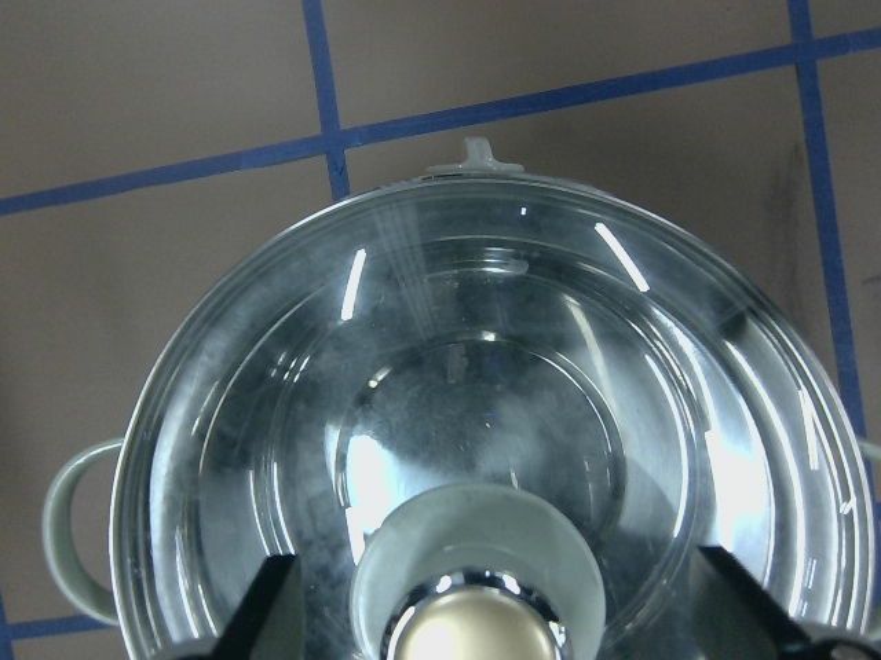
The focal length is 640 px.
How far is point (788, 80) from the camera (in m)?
0.320
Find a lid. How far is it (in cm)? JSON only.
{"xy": [695, 420], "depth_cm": 24.8}
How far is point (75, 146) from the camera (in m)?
0.348
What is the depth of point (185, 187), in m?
0.345
